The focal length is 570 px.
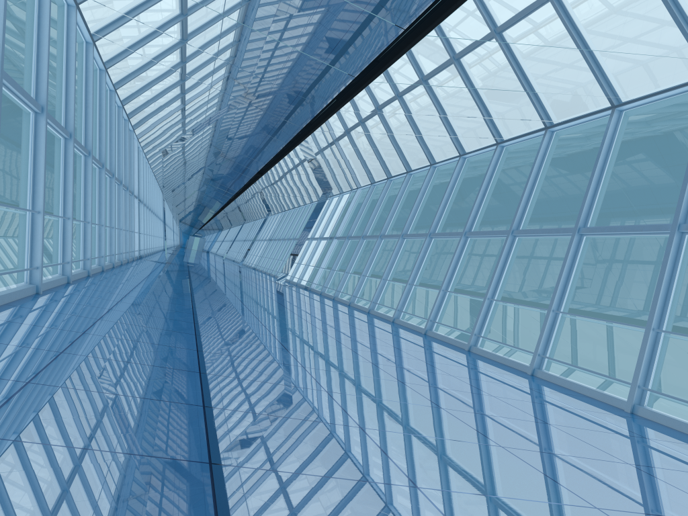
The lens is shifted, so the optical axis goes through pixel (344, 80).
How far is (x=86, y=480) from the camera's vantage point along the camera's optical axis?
2.15 meters

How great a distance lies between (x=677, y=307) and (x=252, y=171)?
38863 mm

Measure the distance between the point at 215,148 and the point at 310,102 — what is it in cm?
901

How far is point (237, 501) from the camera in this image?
2.22 metres

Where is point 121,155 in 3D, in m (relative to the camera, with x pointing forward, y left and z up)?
(17.07, 6.68, -2.24)

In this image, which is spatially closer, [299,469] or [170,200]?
[299,469]

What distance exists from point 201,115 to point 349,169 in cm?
578

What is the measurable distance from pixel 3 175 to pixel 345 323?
15.6m

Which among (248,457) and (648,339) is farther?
(648,339)

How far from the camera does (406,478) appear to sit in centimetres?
285

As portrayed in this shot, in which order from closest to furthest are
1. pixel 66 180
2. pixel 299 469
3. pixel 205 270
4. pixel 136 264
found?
pixel 299 469
pixel 66 180
pixel 136 264
pixel 205 270

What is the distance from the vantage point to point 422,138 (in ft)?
42.4

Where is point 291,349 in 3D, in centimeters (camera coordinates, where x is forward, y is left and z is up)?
(638, 58, -302)

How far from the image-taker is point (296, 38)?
770 centimetres

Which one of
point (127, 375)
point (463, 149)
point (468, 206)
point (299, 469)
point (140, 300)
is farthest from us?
point (468, 206)

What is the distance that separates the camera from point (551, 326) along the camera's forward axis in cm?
863

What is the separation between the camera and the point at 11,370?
3.44m

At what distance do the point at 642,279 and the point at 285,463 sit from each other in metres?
47.1

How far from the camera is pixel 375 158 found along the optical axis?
52.0 ft

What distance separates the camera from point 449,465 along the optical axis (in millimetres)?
3210

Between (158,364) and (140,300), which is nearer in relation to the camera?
(158,364)

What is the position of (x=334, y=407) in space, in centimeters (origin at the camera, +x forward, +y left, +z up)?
(406, 6, -233)

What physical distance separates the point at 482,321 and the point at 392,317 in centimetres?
424
